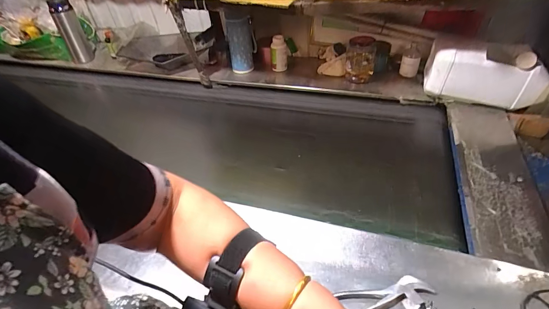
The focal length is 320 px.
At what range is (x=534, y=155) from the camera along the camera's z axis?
78.9 centimetres

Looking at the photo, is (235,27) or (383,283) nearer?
(383,283)

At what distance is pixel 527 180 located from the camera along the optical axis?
656mm

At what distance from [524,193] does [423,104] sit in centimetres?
35.3

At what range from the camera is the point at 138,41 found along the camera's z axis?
1.179 metres

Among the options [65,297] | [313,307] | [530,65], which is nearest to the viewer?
[65,297]

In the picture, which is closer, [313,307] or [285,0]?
[313,307]

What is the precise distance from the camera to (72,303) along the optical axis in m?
0.176

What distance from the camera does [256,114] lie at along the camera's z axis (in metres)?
0.927

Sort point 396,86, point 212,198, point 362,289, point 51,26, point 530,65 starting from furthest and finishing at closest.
point 51,26 → point 396,86 → point 530,65 → point 362,289 → point 212,198

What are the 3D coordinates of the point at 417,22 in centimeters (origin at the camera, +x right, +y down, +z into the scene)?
(44.9, -41.3, 101.4)

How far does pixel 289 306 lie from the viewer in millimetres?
270

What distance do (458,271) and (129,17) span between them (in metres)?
1.313

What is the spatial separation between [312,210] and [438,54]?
1.784 ft

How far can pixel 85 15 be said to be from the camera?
4.109 ft

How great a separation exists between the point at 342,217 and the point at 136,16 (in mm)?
1089

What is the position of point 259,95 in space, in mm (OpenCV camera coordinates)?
(-46, -183, 995)

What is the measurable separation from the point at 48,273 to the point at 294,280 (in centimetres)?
18.5

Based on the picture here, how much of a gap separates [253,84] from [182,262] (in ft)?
2.549

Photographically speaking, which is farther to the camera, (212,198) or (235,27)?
(235,27)

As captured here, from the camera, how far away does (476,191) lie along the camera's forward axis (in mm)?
623

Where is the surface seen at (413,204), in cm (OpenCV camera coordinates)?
(27.6, 9.9, 64.0)

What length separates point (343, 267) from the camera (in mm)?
510
